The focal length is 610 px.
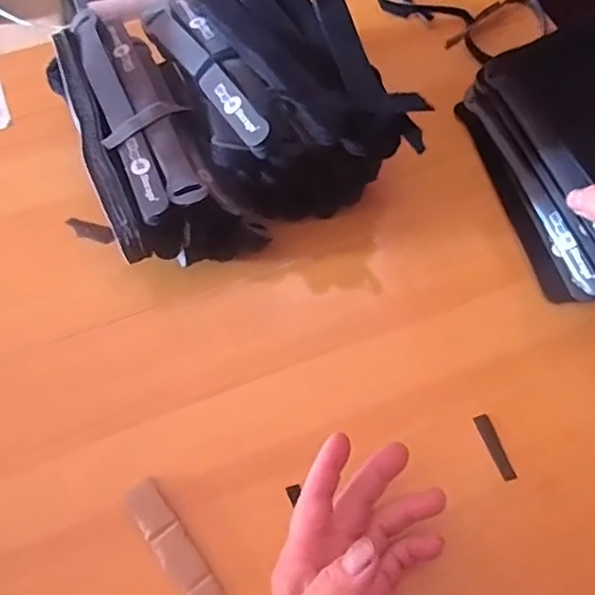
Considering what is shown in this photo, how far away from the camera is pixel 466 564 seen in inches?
20.80

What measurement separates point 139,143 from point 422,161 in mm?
251

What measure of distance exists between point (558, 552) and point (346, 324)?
0.265 m

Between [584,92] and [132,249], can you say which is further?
[584,92]

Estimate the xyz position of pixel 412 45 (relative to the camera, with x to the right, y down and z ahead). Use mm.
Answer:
(107, -236, 562)

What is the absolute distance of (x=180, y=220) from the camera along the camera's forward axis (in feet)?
1.360

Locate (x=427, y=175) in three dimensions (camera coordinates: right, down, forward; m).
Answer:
(0.117, -0.111, 0.544)

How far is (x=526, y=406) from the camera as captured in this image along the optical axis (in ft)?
1.787

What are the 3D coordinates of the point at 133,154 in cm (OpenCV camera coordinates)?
(-11.4, -9.9, 42.3)

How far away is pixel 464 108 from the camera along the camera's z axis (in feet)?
1.665

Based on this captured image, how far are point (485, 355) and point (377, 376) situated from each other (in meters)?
0.101

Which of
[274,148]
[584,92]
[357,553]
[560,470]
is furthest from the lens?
[584,92]

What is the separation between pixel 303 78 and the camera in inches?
15.48

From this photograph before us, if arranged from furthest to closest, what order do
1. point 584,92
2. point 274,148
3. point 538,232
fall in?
point 584,92, point 538,232, point 274,148

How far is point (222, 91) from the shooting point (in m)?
0.416

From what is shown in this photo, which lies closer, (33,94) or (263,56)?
(263,56)

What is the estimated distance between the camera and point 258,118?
0.394 m

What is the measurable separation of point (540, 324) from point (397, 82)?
0.257m

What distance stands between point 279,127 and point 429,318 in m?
0.255

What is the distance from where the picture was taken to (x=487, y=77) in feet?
1.554

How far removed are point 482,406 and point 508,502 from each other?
0.280 feet

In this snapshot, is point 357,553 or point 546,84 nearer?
point 357,553

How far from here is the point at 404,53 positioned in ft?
1.834
